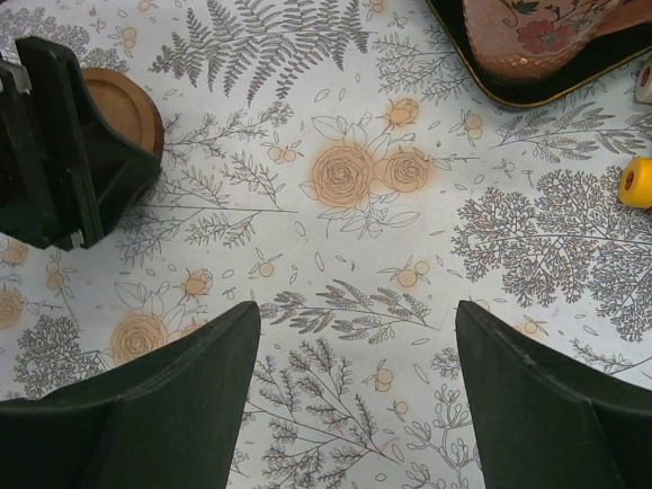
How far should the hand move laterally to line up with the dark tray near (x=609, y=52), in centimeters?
14.1 cm to the right.
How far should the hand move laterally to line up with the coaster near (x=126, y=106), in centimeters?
15.8 cm to the left.
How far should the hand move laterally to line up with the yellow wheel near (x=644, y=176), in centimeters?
15.2 cm to the right.
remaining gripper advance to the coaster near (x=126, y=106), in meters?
0.186 m ahead.
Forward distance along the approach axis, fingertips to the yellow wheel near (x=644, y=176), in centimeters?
10.2 cm along the approach axis.
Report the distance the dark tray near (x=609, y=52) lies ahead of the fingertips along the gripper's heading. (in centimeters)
That'd be 16.5 cm.
